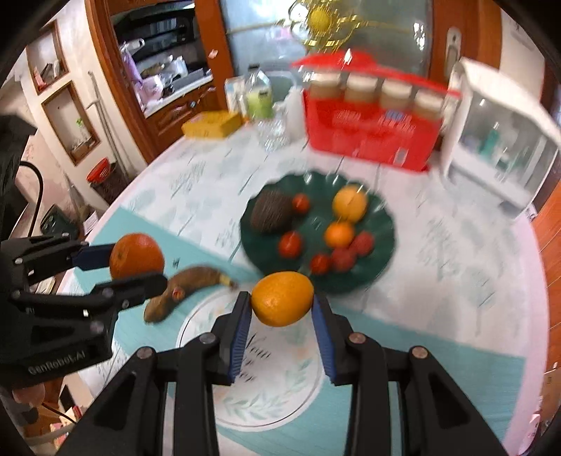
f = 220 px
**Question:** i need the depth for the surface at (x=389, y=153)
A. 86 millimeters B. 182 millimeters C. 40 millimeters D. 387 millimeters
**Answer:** D

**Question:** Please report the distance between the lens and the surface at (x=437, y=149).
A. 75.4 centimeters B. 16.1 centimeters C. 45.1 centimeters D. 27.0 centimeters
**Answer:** C

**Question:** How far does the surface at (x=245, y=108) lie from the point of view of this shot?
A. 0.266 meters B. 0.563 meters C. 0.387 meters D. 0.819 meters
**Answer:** B

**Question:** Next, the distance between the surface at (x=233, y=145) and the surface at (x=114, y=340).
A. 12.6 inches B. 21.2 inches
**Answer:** B

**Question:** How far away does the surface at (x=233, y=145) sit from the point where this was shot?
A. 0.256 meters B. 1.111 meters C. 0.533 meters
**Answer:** C

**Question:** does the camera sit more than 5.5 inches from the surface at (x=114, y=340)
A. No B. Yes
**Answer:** B

